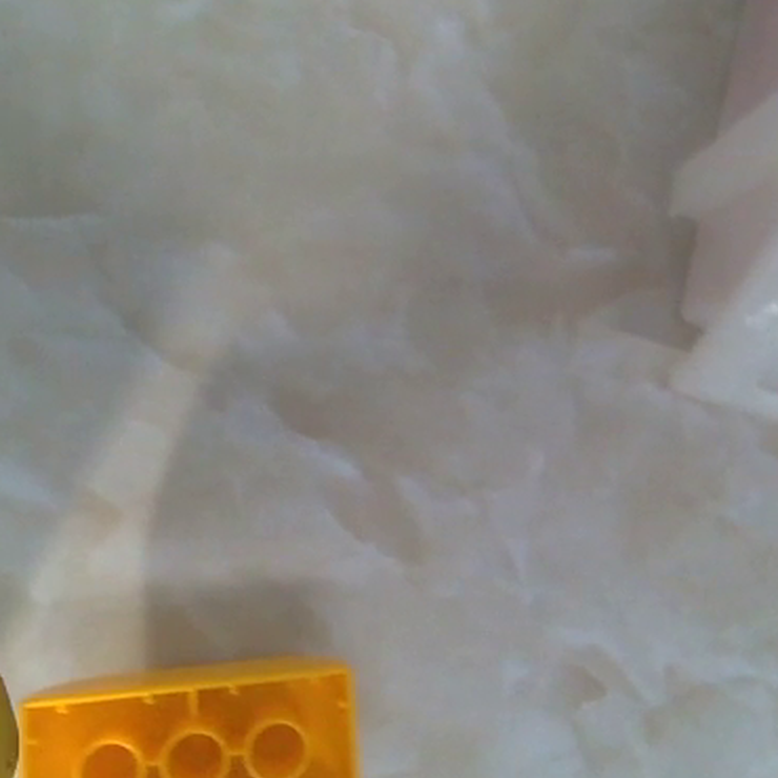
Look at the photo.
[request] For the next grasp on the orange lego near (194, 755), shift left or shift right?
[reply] left
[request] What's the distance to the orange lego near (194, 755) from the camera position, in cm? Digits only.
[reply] 16.4
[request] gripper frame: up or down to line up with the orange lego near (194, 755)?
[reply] down
